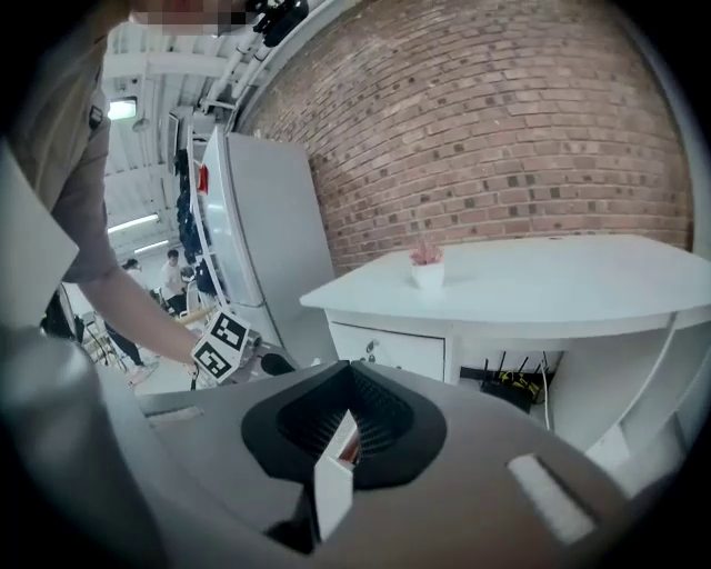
Question: Compare the depth of the point at (437,347) and the point at (282,255). Which is farther?
Answer: point at (282,255)

Question: How far into the scene is the point at (317,166), counting from the camera, in centimetres? Leave out the unit.
Answer: 93.8

Question: Along the viewing direction, how far away is the point at (483,348), in centimetres? Leave out the unit.
Answer: 64.4

Question: The point at (302,130) and the point at (317,306): which one is nearer to the camera?
Answer: point at (317,306)

